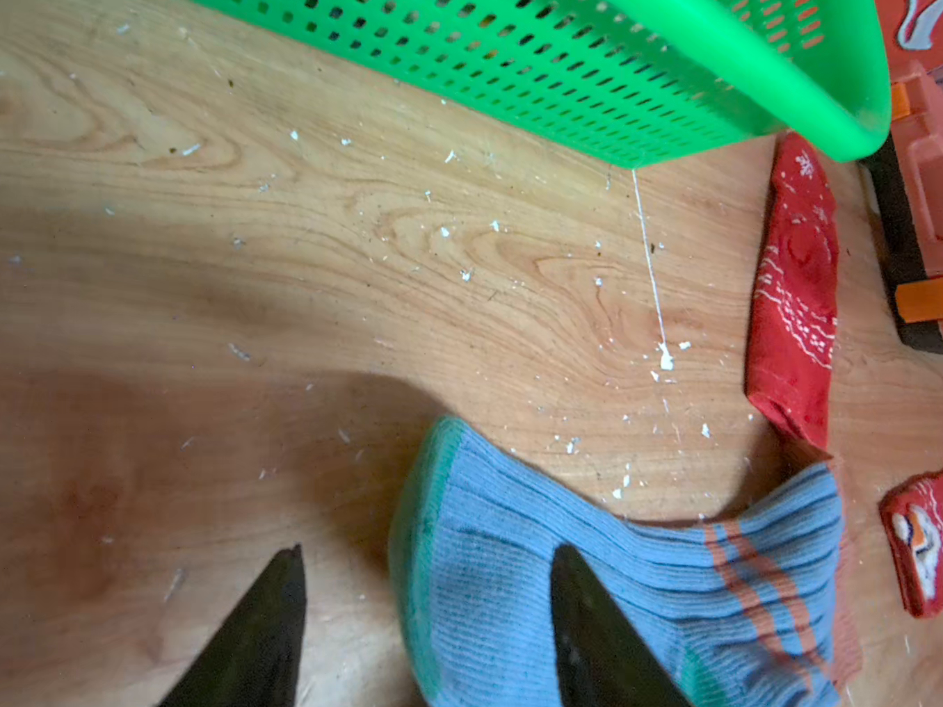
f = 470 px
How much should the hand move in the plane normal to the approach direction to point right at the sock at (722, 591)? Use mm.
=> right by 136 millimetres and down by 117 millimetres
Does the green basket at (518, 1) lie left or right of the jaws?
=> right
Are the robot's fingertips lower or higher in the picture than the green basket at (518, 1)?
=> lower
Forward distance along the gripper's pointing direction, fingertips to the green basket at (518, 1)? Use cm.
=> 8.7 centimetres
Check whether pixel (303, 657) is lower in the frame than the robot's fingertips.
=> yes
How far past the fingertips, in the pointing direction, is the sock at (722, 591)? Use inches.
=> 2.8 inches
